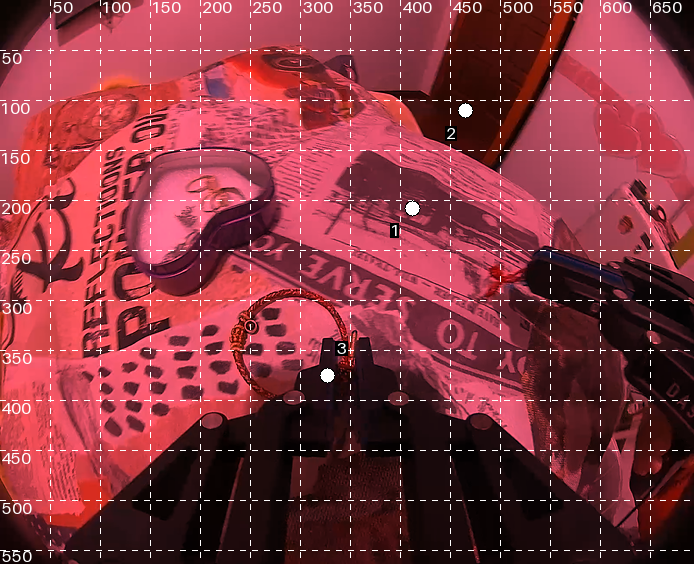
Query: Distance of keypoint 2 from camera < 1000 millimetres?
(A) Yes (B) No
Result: B
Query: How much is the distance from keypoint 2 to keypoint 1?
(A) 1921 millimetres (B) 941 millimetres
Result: A
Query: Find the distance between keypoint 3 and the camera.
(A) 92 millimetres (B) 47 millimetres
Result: A
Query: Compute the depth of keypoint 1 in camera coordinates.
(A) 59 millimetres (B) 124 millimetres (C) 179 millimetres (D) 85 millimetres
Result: C
